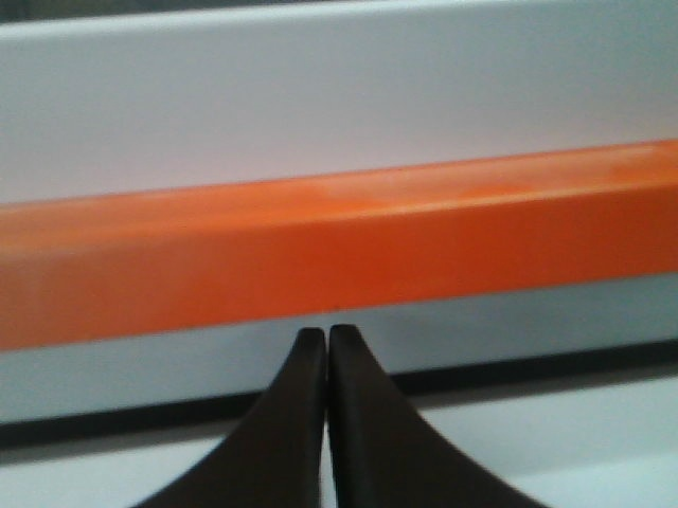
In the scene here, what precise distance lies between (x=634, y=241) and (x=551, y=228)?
0.065 feet

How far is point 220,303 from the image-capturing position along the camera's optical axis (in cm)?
11.1

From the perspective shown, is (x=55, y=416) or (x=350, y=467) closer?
(x=350, y=467)

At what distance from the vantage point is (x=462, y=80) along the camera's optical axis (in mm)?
122

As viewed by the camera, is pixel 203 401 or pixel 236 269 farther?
pixel 203 401

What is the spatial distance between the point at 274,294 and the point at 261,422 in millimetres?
38

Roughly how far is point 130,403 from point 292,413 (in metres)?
0.102

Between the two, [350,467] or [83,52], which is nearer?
[350,467]

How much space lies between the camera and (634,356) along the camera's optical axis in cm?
17.3

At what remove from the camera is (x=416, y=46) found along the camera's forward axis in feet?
0.383

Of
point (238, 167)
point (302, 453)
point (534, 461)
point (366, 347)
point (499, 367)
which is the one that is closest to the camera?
point (302, 453)

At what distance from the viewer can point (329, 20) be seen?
0.365ft

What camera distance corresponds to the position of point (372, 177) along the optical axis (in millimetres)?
124

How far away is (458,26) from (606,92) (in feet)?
0.139

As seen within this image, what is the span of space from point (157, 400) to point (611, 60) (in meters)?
0.155

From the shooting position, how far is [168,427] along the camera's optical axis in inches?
6.41

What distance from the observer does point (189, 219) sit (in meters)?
0.110

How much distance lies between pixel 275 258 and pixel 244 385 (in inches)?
2.69

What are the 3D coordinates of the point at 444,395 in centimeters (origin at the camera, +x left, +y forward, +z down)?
(-3.7, 16.6, 5.2)

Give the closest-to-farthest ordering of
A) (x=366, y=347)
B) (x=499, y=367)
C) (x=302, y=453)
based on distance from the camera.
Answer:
(x=302, y=453), (x=366, y=347), (x=499, y=367)

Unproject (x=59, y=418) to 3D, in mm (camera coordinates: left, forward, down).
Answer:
(80, 158, 57)

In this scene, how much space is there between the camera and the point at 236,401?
0.535 feet

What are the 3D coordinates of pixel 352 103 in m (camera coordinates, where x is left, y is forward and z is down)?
(-0.006, 0.121, -0.029)
